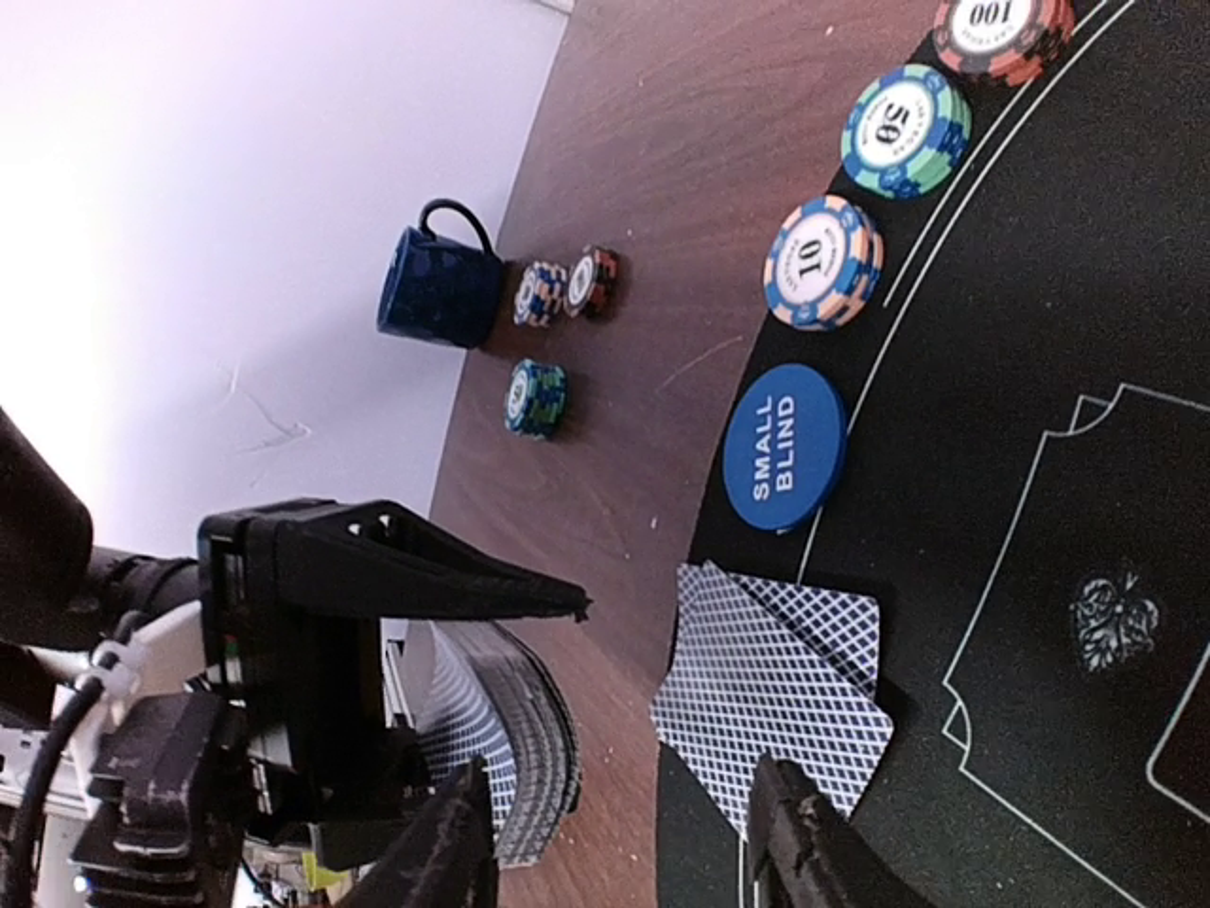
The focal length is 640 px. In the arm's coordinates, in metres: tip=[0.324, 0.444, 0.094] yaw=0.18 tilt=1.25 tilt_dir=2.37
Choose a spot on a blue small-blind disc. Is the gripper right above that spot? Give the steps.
Blue small-blind disc: pixel (781, 449)
Going straight down, the gripper lands at: (908, 758)
Offset right in the image: about -0.024 m
Offset up in the image: about 0.088 m
Image right, in the arm's axes = (cos(yaw), sin(yaw)) = (cos(0.18), sin(0.18)) = (0.984, 0.179)
Image up, in the arm's axes = (-sin(yaw), cos(yaw)) = (-0.179, 0.984)
Move = offset right * image right + offset up * image up = -0.024 * (0.984, 0.179) + 0.088 * (-0.179, 0.984) = (-0.039, 0.082) m
New position = tip + move = (0.324, 0.444) + (-0.039, 0.082) = (0.285, 0.526) m
Distance to move = sqrt((-0.039)^2 + 0.082^2) = 0.091 m
Lined up (within 0.02 m)? 0.091 >= 0.02, so no
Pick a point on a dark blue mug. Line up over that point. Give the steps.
Dark blue mug: pixel (432, 284)
Going straight down, the gripper lands at: (908, 758)
Offset right in the image: about -0.283 m
Offset up in the image: about 0.330 m
Image right, in the arm's axes = (cos(yaw), sin(yaw)) = (cos(0.18), sin(0.18)) = (0.984, 0.179)
Image up, in the arm's axes = (-sin(yaw), cos(yaw)) = (-0.179, 0.984)
Move = offset right * image right + offset up * image up = -0.283 * (0.984, 0.179) + 0.330 * (-0.179, 0.984) = (-0.338, 0.274) m
New position = tip + move = (0.324, 0.444) + (-0.338, 0.274) = (-0.014, 0.718) m
Distance to move = sqrt((-0.338)^2 + 0.274^2) = 0.435 m
Already lined up (within 0.02 m)? 0.435 >= 0.02, so no
